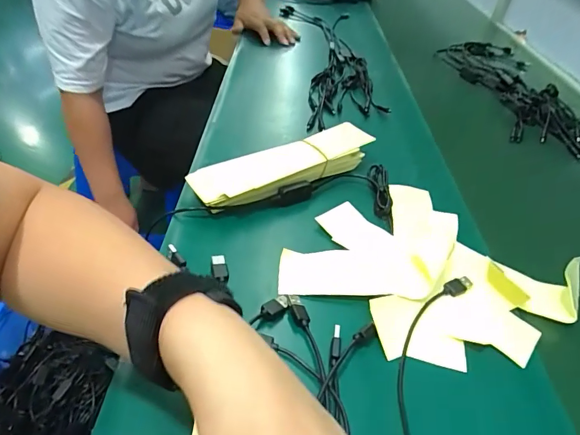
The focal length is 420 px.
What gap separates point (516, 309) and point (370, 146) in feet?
1.07

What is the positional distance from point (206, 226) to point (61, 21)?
530 mm

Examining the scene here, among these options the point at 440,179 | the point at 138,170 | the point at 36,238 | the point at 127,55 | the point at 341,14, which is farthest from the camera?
the point at 341,14

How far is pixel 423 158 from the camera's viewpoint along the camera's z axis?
2.025ft

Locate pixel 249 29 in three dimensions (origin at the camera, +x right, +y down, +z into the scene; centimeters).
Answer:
(-9.0, -41.4, 92.1)

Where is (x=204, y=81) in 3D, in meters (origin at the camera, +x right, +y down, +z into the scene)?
(-0.196, -0.313, 0.961)

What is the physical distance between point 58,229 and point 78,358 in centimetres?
76.4

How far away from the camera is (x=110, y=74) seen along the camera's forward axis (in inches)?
36.34

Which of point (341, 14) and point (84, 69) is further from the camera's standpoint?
point (341, 14)

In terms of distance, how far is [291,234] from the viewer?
44.4 cm

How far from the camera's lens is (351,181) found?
53.4 cm

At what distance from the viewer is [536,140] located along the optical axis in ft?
2.35

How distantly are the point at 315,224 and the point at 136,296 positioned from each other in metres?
0.28

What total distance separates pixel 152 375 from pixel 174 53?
0.84 metres

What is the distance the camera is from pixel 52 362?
2.879 feet

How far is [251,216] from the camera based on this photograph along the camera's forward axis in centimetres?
46.3

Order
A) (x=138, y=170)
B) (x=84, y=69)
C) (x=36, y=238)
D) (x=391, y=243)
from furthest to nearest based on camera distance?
(x=138, y=170) > (x=84, y=69) > (x=391, y=243) > (x=36, y=238)

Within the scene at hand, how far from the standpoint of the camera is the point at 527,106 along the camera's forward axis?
30.78 inches

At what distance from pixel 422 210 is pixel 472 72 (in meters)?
0.55

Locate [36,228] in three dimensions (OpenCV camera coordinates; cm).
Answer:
(-15.5, 0.7, 25.0)

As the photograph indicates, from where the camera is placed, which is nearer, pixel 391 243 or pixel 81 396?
pixel 391 243

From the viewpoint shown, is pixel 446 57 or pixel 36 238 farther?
pixel 446 57

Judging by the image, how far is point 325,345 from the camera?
342mm
